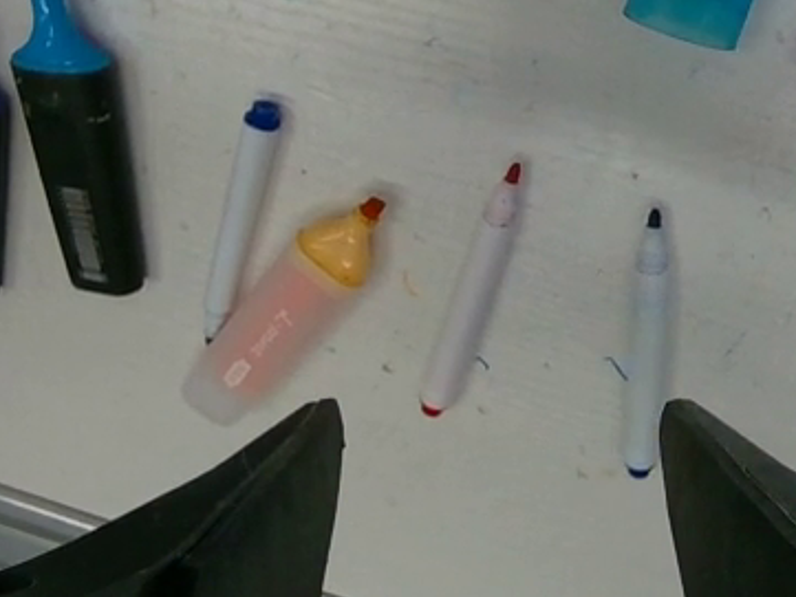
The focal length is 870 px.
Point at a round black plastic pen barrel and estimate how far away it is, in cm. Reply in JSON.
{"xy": [65, 78], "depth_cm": 22.8}
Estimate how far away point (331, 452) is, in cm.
13.7
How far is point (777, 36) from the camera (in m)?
0.201
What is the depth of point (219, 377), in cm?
27.0
